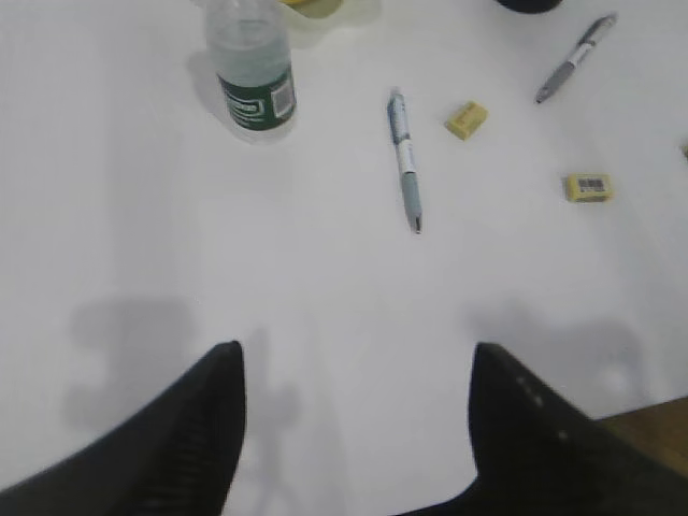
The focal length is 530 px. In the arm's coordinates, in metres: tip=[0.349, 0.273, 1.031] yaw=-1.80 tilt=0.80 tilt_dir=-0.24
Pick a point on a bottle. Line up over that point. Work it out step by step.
Bottle: at (247, 38)
Spot straight below the gripper: (339, 449)
Error right in the picture ≈ -0.069 m
Error up in the picture ≈ 0.256 m
Picture right, in the arm's axes = (cos(yaw), sin(yaw)) = (cos(-1.80), sin(-1.80)) = (-0.227, -0.974)
Picture up, in the arm's axes = (-sin(yaw), cos(yaw)) = (0.974, -0.227)
Move = error right · picture right + error up · picture up = -0.069 · (-0.227, -0.974) + 0.256 · (0.974, -0.227) = (0.265, 0.009) m
Goal = tip + move = (0.349, 0.273) + (0.265, 0.009) = (0.614, 0.282) m
Length of the move = √(0.265² + 0.009²) = 0.265 m
Lined up already (within 0.02 m)? 0.265 ≥ 0.02, so no
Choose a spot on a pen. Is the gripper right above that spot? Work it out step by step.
Pen: at (398, 106)
Spot straight below the gripper: (339, 449)
Error right in the picture ≈ 0.046 m
Error up in the picture ≈ 0.281 m
Picture right, in the arm's axes = (cos(yaw), sin(yaw)) = (cos(-1.80), sin(-1.80)) = (-0.227, -0.974)
Picture up, in the arm's axes = (-sin(yaw), cos(yaw)) = (0.974, -0.227)
Move = error right · picture right + error up · picture up = 0.046 · (-0.227, -0.974) + 0.281 · (0.974, -0.227) = (0.263, -0.109) m
Goal = tip + move = (0.349, 0.273) + (0.263, -0.109) = (0.612, 0.164) m
Length of the move = √(0.263² + (-0.109)²) = 0.285 m
Lined up (within 0.02 m)? 0.285 ≥ 0.02, so no
